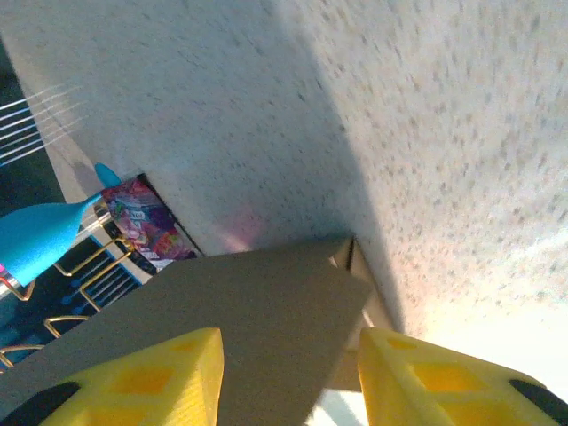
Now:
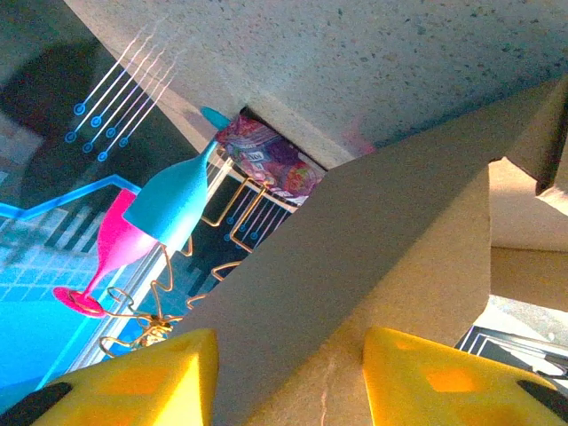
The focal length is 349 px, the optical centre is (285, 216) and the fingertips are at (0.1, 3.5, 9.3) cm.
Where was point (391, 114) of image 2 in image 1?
[248, 204]
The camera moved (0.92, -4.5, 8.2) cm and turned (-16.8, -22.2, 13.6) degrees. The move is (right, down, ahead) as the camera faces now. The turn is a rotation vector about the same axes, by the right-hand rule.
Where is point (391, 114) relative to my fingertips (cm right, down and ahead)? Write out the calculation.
In image 1: (248, 204)
Lens distortion: small
With the camera's turn undone = (248, 204) rotated by (16.8, 22.2, -13.6) degrees = (372, 88)
Parallax in y = 88 - 114 = -26 px
Pixels from centre = 88 - 216 = -128 px
Depth = (focal length * move down - pixels from centre * move ahead) / parallax = (349 * (-4.5) - (-128) * 8.2) / (-26) = (-1570.5 - (-1049.6)) / (-26) = -520.9 / (-26) = 20.0 cm
Right of the camera = (x - centre x) * depth / focal length = (391 - 285) * 20.0 / 349 = 6.1 cm
Down from the camera = (y - centre y) * depth / focal length = (114 - 216) * 20.0 / 349 = -5.8 cm
From the fingertips = (right, down, depth) - fingertips = (6.1, -5.8, 20.0) - (0.1, 3.5, 9.3) = (6.0, -9.3, 10.7) cm
Would the fingertips close on that exact spot? no
